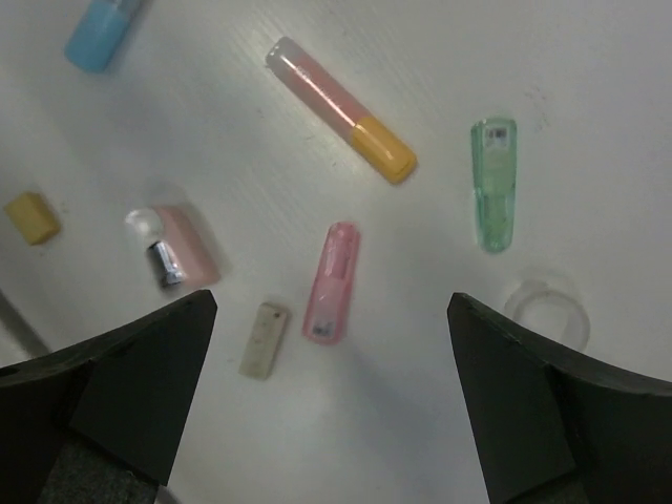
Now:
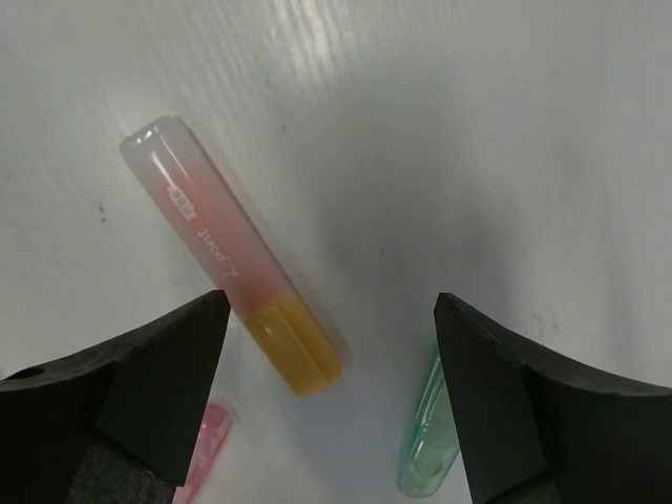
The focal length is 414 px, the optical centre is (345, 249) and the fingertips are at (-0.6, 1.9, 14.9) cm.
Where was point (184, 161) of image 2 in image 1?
[298, 54]
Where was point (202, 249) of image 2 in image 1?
[317, 96]
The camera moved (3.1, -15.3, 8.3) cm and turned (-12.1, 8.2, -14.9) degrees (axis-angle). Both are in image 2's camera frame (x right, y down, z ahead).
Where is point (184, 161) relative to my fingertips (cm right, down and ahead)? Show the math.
Same point in image 1: (298, 54)
Lens distortion: small
Without the rotation = (298, 54) rotated by (12.1, -8.2, 14.9) degrees = (299, -86)
Parallax in y = -86 − 161 = -247 px
Pixels from centre = -86 − 249 = -335 px
Depth = (focal length × move down − pixels from centre × move ahead) / parallax = (414 × (-15.3) − (-335) × 8.3) / (-247) = (-6334.2 − (-2780.5)) / (-247) = -3553.7 / (-247) = 14.4 cm
Right of the camera = (x − centre x) × depth / focal length = (184 − 345) × 14.4 / 414 = -5.6 cm
Down from the camera = (y − centre y) × depth / focal length = (161 − 249) × 14.4 / 414 = -3.1 cm
Offset = (right, down, depth) − fingertips = (-5.6, -3.1, 14.4) − (-0.6, 1.9, 14.9) = (-5.0, -5.0, -0.5) cm
Between the fingers? no
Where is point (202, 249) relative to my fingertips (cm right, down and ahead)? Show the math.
Same point in image 1: (317, 96)
Lens distortion: small
Without the rotation = (317, 96) rotated by (12.1, -8.2, 14.9) degrees = (309, -26)
Parallax in y = -26 − 249 = -275 px
Pixels from centre = -26 − 249 = -275 px
Depth = (focal length × move down − pixels from centre × move ahead) / parallax = (414 × (-15.3) − (-275) × 8.3) / (-275) = (-6334.2 − (-2282.5)) / (-275) = -4051.7 / (-275) = 14.7 cm
Right of the camera = (x − centre x) × depth / focal length = (202 − 345) × 14.7 / 414 = -5.1 cm
Down from the camera = (y − centre y) × depth / focal length = (249 − 249) × 14.7 / 414 = 0.0 cm
Offset = (right, down, depth) − fingertips = (-5.1, 0.0, 14.7) − (-0.6, 1.9, 14.9) = (-4.5, -1.9, -0.2) cm
Between the fingers? maybe
